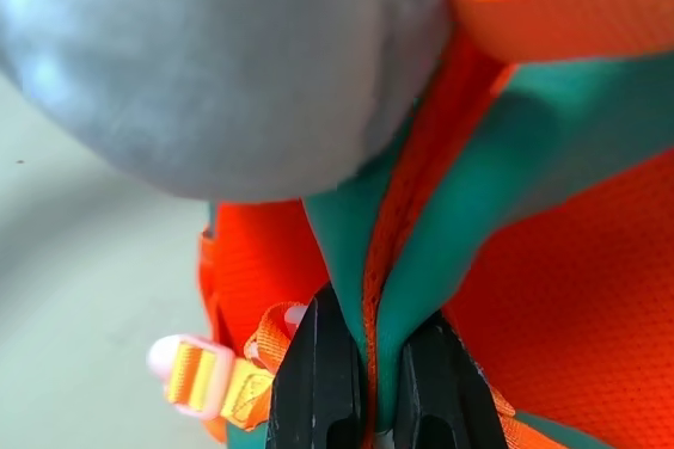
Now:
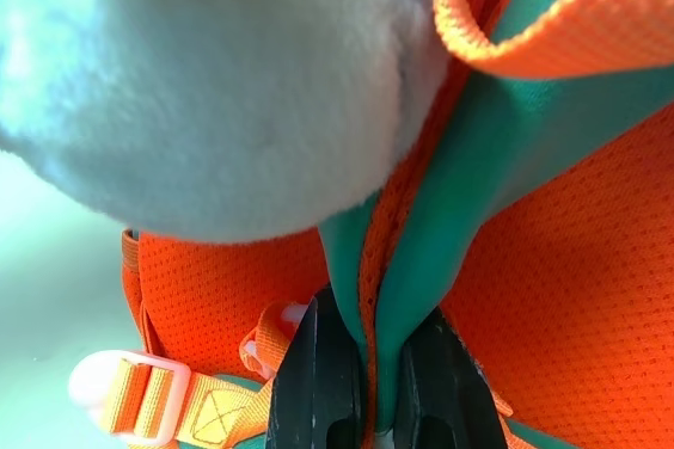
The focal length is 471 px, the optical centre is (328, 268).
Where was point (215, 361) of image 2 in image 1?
hidden
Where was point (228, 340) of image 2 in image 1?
hidden
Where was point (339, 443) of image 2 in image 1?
on the gripper
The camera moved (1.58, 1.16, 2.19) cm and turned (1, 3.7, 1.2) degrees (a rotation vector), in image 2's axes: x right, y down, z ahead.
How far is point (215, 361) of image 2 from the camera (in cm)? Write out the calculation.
Match in image 1: hidden, so can't triangulate
Estimated depth: about 15.5 cm
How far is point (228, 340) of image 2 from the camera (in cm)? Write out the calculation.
Match in image 1: hidden, so can't triangulate
Estimated depth: about 15.1 cm
